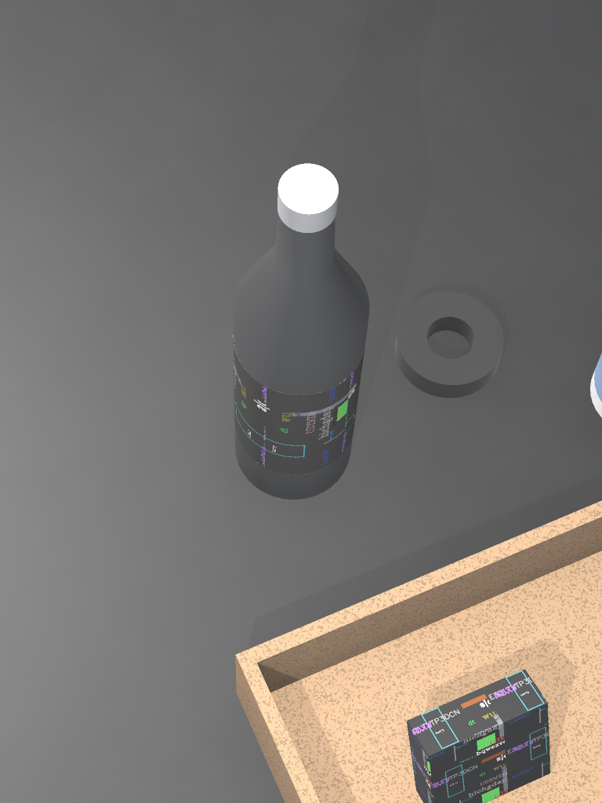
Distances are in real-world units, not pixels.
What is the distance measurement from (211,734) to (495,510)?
0.766ft

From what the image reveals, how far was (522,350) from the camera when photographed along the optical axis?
3.683 ft

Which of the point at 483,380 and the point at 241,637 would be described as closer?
the point at 241,637

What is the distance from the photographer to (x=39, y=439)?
1.082 m

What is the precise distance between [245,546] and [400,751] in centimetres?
16.3

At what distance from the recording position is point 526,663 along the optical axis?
1021 millimetres

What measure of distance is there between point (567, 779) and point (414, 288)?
0.349 meters

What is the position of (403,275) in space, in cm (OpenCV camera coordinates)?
(7.1, -8.7, 114.6)

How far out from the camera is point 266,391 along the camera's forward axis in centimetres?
94.1

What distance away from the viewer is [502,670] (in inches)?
40.09

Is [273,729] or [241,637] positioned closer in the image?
[273,729]

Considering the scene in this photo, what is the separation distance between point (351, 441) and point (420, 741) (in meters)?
0.214

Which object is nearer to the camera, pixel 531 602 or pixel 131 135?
pixel 531 602

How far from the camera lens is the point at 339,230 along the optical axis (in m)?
1.161

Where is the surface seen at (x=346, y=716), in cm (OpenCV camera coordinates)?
(2.7, 19.1, 100.3)

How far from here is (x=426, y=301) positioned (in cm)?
111.5

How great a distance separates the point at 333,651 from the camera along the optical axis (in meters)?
0.989
